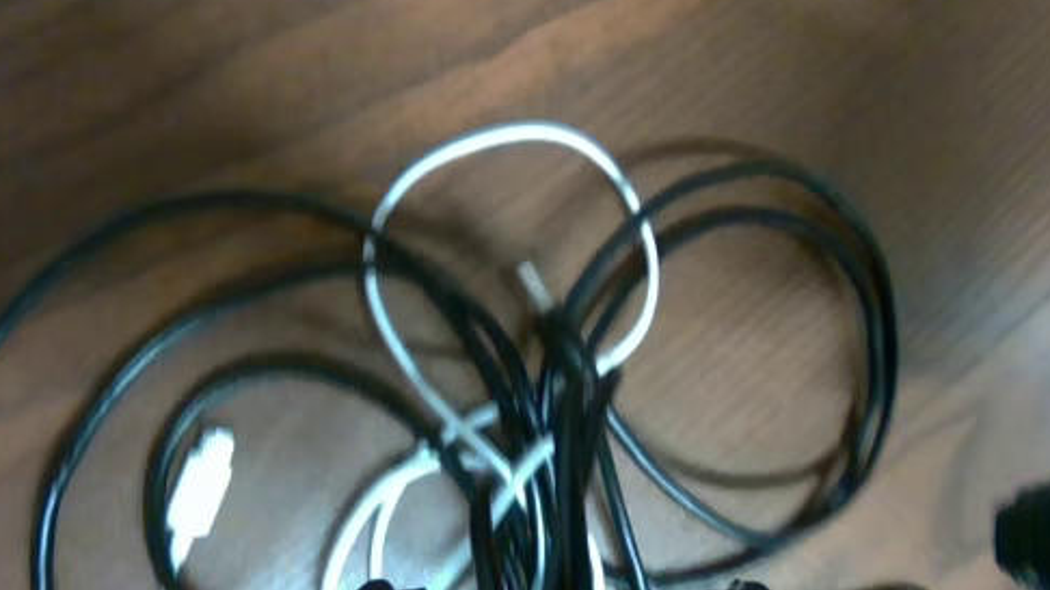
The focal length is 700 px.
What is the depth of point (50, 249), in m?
0.163
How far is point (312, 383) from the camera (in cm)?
18.6
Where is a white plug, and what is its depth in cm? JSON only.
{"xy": [204, 478], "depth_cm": 17.6}
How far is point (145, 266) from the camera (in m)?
0.170
